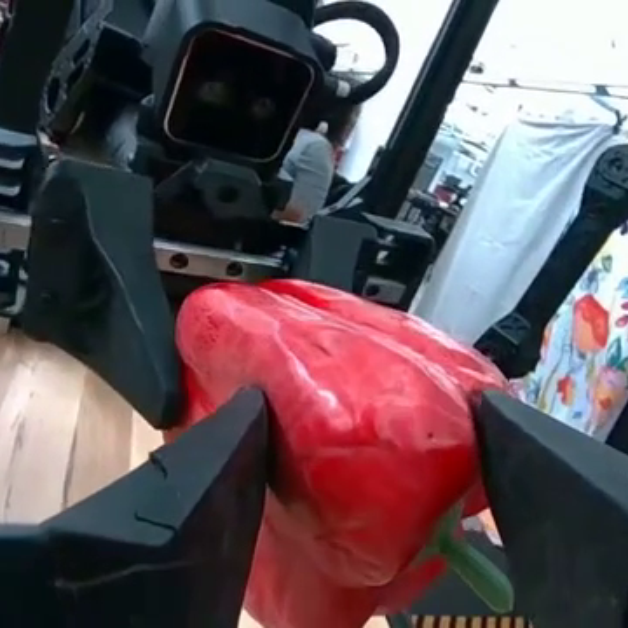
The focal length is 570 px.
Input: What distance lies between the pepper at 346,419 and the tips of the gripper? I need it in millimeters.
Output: 18 mm
